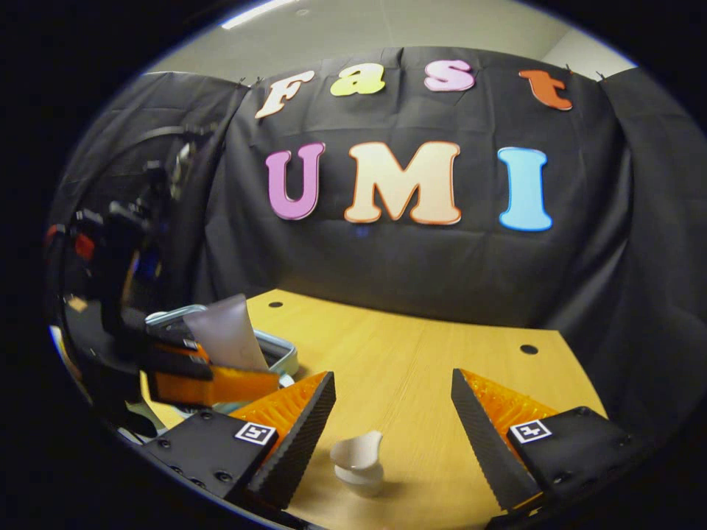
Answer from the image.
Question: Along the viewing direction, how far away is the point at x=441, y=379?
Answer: approximately 16.4 in

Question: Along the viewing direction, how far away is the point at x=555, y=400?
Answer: approximately 10.4 in

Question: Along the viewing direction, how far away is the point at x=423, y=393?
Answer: approximately 15.0 in

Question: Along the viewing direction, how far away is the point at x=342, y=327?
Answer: approximately 26.7 in

